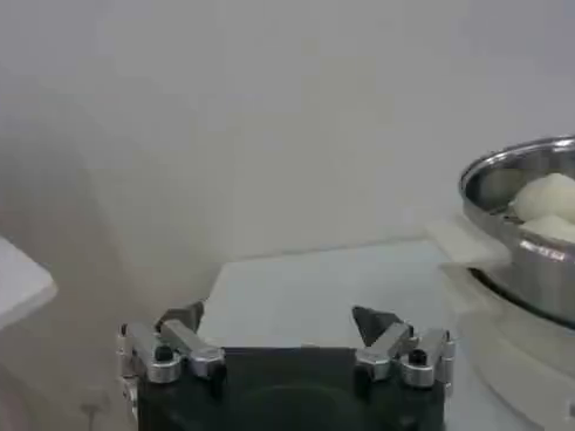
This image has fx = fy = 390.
I'd like to know the distance between the spot at pixel [488, 159] and the steamer @ [568, 264]. Answer in a sentence.
From the spot at pixel [488, 159] to the steamer @ [568, 264] it is 20.6 centimeters.
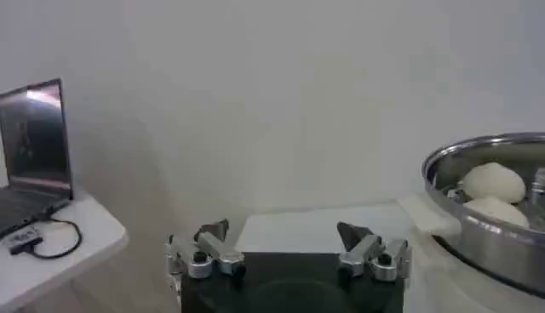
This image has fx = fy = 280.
I'd like to know the distance between the spot at pixel [79, 52] and the laptop @ [34, 145]. Answer in a sentence.
From the spot at pixel [79, 52] to the laptop @ [34, 145] it is 26.9 centimeters.
